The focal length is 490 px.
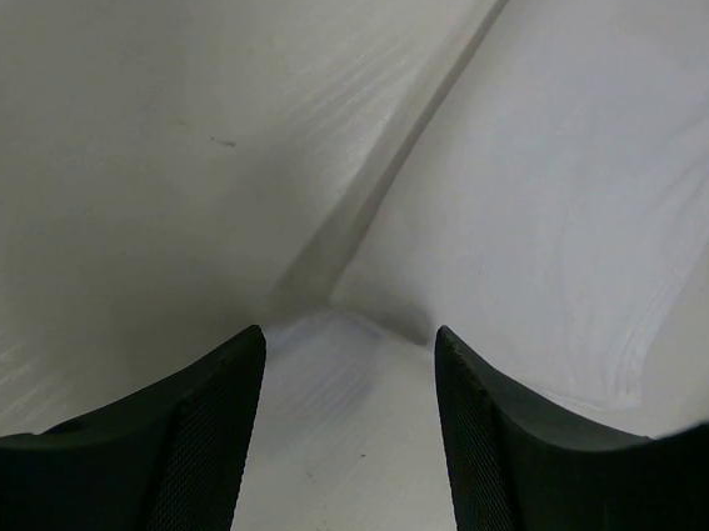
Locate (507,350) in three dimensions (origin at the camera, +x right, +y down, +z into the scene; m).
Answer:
(0.065, 0.036, 0.207)

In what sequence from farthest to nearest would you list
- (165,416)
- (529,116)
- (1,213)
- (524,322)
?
(524,322) > (529,116) > (1,213) > (165,416)

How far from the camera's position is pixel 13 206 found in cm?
11.1

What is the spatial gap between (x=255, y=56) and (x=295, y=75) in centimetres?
1.2

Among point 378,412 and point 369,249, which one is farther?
point 378,412

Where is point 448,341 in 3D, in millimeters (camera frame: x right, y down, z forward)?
(25, 20, 128)

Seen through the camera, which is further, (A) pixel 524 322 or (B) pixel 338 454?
(A) pixel 524 322

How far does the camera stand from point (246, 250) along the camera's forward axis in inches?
5.52

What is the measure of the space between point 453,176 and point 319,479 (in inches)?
4.68

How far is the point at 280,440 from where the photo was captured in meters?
0.165

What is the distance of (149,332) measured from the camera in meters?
0.134

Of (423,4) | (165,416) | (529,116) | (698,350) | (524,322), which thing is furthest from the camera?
(698,350)

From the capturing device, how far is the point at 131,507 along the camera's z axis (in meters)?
0.066

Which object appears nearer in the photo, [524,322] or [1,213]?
[1,213]

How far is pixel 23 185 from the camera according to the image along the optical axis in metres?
0.111

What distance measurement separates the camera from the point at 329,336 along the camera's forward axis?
0.163m

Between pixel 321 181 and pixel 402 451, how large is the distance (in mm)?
115

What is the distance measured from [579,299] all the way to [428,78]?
12.6 centimetres

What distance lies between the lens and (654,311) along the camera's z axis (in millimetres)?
256

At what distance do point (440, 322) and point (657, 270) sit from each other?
136 mm

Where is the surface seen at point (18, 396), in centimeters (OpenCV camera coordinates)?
(-8.3, 3.3, 12.2)

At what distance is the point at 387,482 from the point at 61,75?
0.175 metres

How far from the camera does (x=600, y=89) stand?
0.187m
